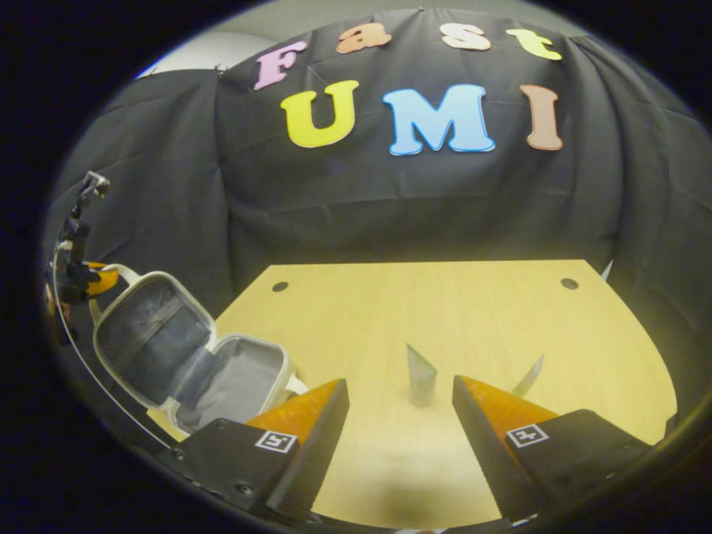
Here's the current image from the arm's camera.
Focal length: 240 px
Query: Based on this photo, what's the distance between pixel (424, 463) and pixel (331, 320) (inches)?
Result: 14.5
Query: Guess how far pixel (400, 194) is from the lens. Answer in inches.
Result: 30.2
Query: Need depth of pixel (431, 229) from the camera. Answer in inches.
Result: 30.8
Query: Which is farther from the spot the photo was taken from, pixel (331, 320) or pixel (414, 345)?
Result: pixel (331, 320)
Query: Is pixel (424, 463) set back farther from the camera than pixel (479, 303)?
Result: No.
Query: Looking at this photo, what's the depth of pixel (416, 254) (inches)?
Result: 32.9
